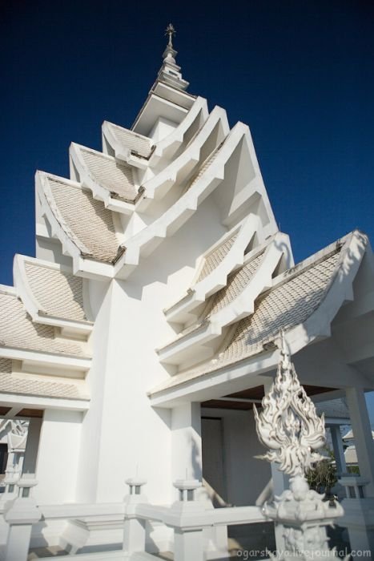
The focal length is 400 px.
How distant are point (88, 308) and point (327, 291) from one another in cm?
660

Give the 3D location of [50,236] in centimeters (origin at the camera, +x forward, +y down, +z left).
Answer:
(1195, -133, 410)

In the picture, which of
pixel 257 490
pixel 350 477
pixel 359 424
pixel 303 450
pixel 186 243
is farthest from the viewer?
pixel 186 243

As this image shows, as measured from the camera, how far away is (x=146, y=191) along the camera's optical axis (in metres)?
9.88

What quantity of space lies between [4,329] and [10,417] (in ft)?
8.57

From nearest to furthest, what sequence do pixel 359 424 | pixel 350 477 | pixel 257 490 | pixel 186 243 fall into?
pixel 350 477
pixel 359 424
pixel 257 490
pixel 186 243

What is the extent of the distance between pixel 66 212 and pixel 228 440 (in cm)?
691

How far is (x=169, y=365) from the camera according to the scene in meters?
9.30

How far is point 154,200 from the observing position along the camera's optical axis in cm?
1052

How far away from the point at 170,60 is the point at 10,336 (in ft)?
42.3

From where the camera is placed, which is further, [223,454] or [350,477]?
[223,454]

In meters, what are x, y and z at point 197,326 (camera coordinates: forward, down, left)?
(7.90, 0.91, -0.21)

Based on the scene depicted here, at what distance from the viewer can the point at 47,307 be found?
968 cm

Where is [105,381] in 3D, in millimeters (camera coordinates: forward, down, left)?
(8312, 2109, 1700)

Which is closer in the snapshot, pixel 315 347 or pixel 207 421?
pixel 315 347

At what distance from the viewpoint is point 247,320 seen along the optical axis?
7688mm

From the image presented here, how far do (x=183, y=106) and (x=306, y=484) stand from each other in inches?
525

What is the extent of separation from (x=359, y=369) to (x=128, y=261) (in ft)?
16.5

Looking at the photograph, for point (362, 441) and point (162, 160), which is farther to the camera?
point (162, 160)

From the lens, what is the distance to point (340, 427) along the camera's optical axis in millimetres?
15461

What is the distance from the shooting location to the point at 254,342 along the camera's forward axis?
6441mm

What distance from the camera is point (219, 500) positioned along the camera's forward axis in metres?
8.96

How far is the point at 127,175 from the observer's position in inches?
476
